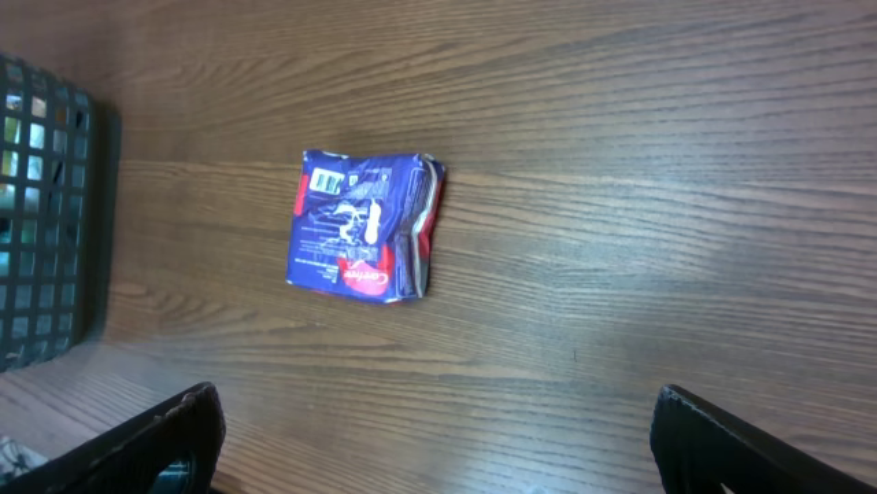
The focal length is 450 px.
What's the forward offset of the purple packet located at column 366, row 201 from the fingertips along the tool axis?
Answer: In the gripper's forward direction, the gap from the tips to the purple packet located at column 366, row 201 measures 0.280 meters.
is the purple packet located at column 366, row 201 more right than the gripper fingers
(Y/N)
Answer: N.
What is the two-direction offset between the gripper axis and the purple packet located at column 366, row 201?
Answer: The in-plane displacement from the gripper axis to the purple packet located at column 366, row 201 amounts to 0.059 meters left and 0.049 meters down.
